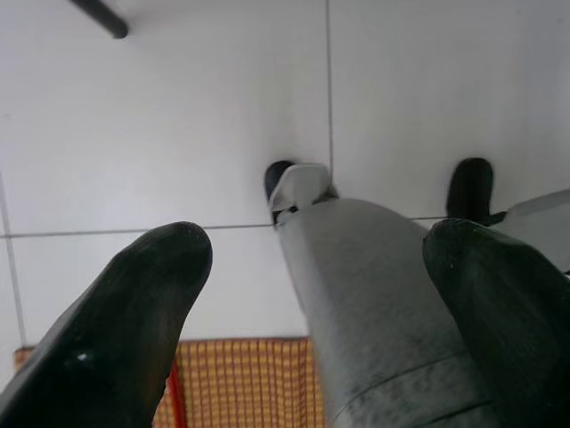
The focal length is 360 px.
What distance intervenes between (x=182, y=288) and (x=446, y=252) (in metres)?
0.064

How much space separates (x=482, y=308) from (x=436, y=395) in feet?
0.105

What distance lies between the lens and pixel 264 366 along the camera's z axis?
648 mm

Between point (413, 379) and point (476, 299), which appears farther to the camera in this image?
point (413, 379)

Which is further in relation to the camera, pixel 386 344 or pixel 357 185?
pixel 357 185

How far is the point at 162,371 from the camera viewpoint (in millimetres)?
71

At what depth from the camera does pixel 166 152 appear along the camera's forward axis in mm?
608

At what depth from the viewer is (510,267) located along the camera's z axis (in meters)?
0.071

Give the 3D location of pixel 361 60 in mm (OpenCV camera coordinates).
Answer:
(116, -247, 597)

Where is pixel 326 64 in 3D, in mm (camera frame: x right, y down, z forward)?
(58, -239, 595)

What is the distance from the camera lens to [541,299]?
0.064 metres

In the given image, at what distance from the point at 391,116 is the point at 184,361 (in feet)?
1.824

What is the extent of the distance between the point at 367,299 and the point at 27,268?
70.8 cm

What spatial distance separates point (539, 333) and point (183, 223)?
3.36 inches

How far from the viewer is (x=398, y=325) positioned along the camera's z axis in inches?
4.62

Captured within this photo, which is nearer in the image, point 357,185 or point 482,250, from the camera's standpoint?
point 482,250

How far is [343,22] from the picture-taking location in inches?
23.17

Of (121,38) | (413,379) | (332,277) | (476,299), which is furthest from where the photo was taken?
(121,38)

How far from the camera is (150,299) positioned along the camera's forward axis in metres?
0.067

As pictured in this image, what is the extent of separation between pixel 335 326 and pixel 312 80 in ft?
1.745

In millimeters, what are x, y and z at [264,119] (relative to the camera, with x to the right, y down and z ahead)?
(-44, -151, 598)

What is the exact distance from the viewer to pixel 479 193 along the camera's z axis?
0.606 m

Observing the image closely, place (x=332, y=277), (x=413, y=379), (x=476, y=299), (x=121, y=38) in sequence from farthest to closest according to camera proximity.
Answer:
(x=121, y=38) → (x=332, y=277) → (x=413, y=379) → (x=476, y=299)
